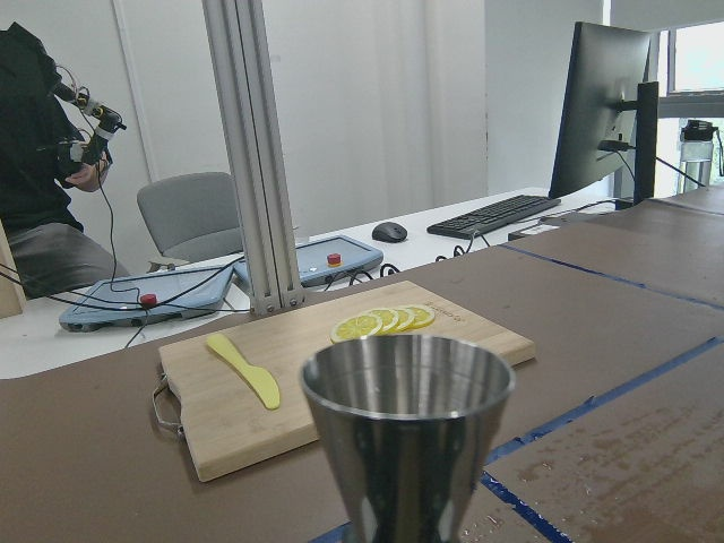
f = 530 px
depth of the spot at pixel (378, 140)
2949 mm.
Identify the one closer to the camera: the spot at pixel (550, 267) or the spot at pixel (413, 378).
The spot at pixel (413, 378).
Which is farther away in this picture, the spot at pixel (11, 299) or the spot at pixel (252, 273)?
The spot at pixel (11, 299).
Q: distance between the spot at pixel (5, 474) and the spot at pixel (252, 273)?
327 mm.
the depth at the spot at pixel (5, 474)?
426 mm.
